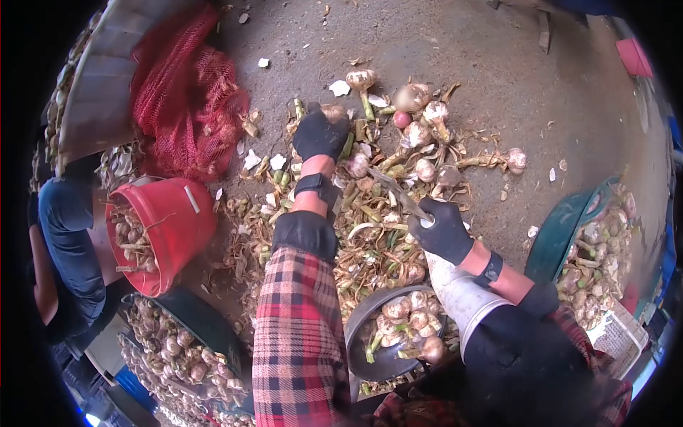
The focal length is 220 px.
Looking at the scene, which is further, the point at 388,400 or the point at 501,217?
the point at 501,217

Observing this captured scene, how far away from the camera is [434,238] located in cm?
30.4

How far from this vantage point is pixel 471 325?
0.758 ft

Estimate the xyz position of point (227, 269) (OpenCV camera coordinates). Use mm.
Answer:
(-361, 139, 524)

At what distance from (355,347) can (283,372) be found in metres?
0.38

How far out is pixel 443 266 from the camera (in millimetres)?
406

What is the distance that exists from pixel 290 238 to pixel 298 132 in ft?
0.61

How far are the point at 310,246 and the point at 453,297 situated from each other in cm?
24.2

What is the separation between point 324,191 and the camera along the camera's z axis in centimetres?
30.0

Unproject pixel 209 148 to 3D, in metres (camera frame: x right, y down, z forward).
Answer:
(-0.317, -0.155, 0.375)

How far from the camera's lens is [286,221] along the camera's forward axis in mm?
255

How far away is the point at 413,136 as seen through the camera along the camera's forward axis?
1.234 feet

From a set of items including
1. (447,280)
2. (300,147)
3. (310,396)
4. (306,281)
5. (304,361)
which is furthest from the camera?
(447,280)

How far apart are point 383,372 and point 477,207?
0.47 metres

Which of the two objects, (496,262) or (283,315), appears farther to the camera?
(496,262)

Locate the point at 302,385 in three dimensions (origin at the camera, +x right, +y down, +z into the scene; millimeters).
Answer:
(-48, 146, 149)

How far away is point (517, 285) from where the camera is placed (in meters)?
0.25

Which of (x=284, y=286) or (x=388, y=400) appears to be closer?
(x=284, y=286)

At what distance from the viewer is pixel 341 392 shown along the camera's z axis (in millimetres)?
195

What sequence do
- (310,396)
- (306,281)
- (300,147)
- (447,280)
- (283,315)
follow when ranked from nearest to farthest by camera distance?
1. (310,396)
2. (283,315)
3. (306,281)
4. (300,147)
5. (447,280)

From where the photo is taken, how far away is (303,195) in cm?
28.9

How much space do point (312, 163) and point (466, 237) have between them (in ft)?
0.84

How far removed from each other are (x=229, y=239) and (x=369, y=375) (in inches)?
19.56
